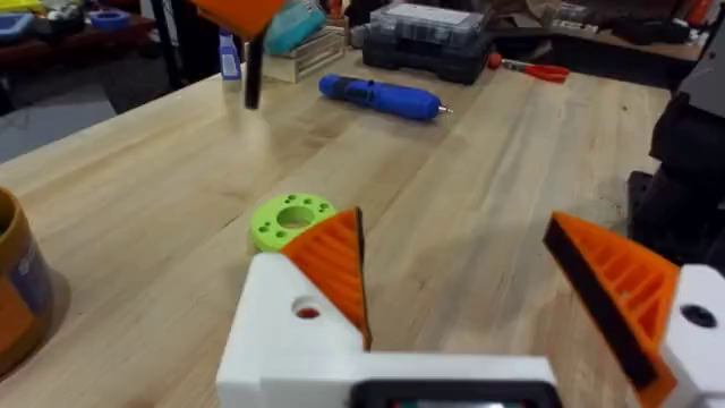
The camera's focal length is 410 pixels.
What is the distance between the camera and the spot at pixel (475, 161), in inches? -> 22.2 in
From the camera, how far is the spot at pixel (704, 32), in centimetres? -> 177.3 cm
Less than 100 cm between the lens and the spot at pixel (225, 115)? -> Yes
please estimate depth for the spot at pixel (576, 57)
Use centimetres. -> 159.3 cm
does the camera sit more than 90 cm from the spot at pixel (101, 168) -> No
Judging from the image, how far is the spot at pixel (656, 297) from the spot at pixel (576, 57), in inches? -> 69.4 in
